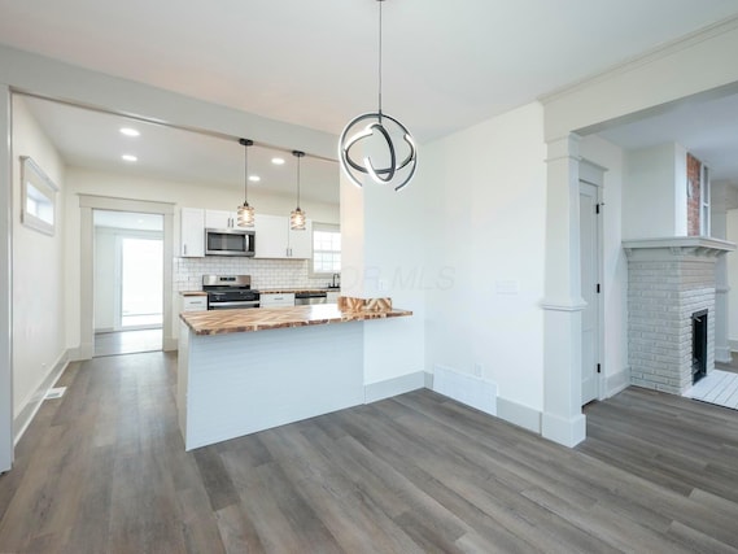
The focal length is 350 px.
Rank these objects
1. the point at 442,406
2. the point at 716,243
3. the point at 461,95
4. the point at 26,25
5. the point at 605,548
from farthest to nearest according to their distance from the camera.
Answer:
the point at 716,243 > the point at 442,406 > the point at 461,95 > the point at 26,25 > the point at 605,548

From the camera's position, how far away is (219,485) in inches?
83.2

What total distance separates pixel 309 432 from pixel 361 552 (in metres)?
1.28

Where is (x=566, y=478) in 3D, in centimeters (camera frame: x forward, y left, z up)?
(218, -124, -126)

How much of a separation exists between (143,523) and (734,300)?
814 cm

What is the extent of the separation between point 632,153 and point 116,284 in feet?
31.2

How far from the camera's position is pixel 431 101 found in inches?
112

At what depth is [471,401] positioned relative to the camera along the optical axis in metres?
3.32

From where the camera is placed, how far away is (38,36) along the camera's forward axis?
2097 millimetres

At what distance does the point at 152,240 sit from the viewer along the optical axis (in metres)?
8.41

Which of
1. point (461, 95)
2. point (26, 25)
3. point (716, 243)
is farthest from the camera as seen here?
point (716, 243)

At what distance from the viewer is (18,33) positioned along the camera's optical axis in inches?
81.3

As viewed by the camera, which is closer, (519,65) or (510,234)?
(519,65)

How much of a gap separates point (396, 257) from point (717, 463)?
286cm

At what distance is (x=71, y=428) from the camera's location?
9.30 ft

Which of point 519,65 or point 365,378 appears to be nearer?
point 519,65

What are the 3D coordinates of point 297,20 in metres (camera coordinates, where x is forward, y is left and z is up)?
(1.93, 0.39, 1.42)

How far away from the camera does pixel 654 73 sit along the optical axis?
218 cm

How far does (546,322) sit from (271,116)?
2.88 metres

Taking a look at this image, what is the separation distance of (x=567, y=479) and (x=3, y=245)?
149 inches

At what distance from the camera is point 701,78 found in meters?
1.99

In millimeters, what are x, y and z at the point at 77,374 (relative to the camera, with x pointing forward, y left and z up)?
(4289, 3549, -1184)

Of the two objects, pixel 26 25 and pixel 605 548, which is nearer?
pixel 605 548
